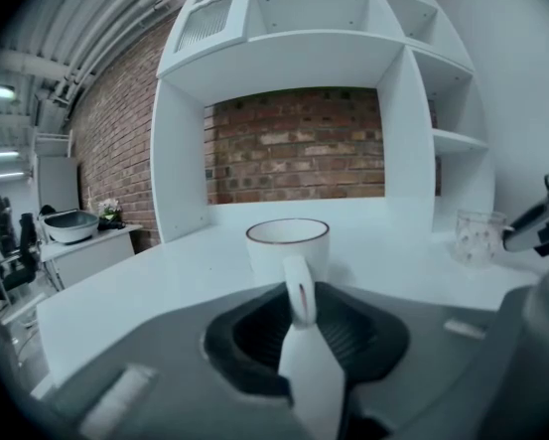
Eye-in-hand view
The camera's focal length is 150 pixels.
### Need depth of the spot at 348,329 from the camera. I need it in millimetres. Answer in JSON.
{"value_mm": 65}

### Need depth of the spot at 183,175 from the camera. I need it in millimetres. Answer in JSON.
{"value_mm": 470}

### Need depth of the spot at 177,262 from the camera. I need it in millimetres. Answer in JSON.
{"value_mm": 293}

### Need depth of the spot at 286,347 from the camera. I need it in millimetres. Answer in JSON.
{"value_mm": 108}

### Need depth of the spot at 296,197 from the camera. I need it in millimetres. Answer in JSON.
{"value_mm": 596}

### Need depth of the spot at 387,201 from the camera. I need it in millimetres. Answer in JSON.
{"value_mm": 427}

